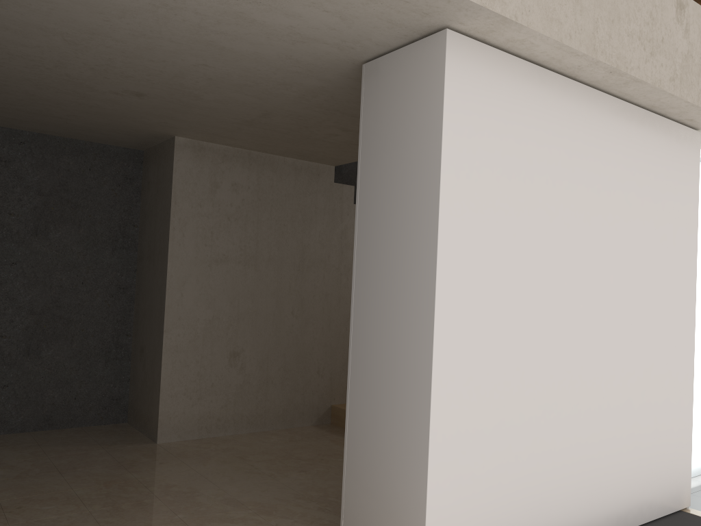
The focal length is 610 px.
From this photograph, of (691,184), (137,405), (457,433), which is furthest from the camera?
(137,405)

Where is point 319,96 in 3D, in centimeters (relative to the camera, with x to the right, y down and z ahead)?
(-19, -102, 374)

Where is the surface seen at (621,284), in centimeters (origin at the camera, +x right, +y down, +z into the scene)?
(155, 12, 347)

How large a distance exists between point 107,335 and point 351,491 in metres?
3.30

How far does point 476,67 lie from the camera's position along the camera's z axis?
9.02 ft

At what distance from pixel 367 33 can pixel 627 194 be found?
1811 mm

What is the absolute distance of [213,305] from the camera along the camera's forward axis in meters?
5.17

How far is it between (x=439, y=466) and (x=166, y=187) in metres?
3.48

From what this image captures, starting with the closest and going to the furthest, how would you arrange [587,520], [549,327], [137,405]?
[549,327]
[587,520]
[137,405]

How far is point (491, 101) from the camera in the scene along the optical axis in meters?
2.81

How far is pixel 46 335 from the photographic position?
5131mm

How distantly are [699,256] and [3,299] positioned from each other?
562cm

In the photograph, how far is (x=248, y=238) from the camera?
5.37m

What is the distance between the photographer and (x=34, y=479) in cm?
392

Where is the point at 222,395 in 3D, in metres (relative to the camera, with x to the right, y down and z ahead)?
(-1.10, 1.14, 5.22)

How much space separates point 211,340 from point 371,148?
110 inches

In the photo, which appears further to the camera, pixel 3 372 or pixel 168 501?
pixel 3 372

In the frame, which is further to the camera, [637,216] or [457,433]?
[637,216]

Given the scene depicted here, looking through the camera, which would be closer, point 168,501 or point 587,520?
point 587,520

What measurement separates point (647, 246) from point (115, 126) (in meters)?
3.91

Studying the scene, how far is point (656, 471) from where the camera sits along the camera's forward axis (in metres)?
3.71

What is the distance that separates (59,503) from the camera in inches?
139

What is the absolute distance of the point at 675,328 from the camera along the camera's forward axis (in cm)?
385
